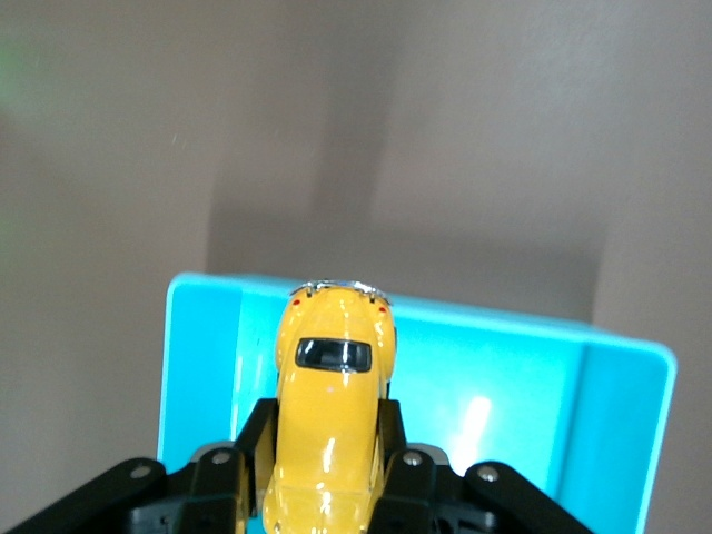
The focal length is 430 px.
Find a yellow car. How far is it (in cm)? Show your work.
Location: (337, 330)
Endpoints: (279, 405), (377, 413)
Span in pixels = sqrt((377 - 279)^2 + (413 - 405)^2) = 98 px
Real span: about 3.4 cm
Distance = focal length * real span / span in pixels = 430 * 3.4 / 98 = 14.9 cm
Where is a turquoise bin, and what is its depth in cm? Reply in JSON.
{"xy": [562, 401], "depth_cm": 35.6}
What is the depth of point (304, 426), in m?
0.147
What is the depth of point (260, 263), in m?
0.382
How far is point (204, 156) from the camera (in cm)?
38.1
